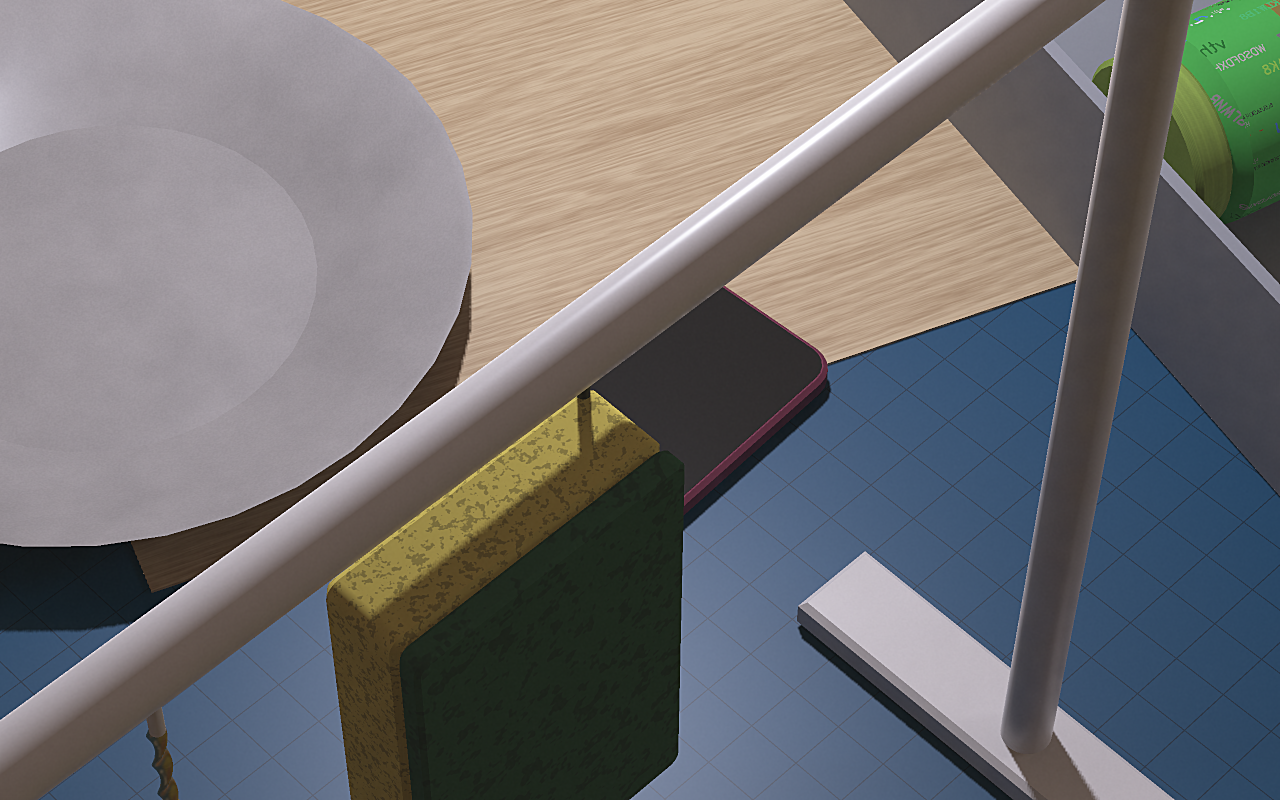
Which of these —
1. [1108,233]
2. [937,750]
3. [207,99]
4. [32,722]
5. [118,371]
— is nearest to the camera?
[32,722]

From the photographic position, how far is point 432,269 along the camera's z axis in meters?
1.095

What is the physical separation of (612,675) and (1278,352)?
0.400 metres

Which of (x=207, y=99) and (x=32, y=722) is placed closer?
(x=32, y=722)

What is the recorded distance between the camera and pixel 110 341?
1096mm

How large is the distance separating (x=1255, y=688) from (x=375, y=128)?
0.352 m

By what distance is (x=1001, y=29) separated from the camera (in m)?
0.700

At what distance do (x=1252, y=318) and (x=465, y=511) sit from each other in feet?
1.470

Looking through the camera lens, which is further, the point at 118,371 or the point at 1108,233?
the point at 118,371

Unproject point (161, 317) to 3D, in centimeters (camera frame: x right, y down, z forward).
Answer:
(-15.8, -2.7, 110.3)

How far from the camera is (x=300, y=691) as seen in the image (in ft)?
3.338

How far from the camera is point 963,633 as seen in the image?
1018 millimetres

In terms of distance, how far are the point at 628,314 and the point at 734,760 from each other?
374mm

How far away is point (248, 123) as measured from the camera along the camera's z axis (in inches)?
45.38

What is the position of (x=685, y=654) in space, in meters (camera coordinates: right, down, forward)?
(0.014, 0.078, 1.027)

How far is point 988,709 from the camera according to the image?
3.285 ft

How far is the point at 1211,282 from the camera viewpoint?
41.29 inches

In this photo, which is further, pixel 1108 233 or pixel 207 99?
pixel 207 99

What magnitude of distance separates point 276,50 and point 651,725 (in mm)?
494

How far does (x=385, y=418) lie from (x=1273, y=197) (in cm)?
30.4

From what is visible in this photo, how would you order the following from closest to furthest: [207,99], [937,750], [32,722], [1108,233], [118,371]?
[32,722], [1108,233], [937,750], [118,371], [207,99]

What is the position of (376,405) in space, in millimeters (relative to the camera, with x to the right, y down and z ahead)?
(-83, 2, 1057)

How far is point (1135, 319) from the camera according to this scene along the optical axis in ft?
3.621
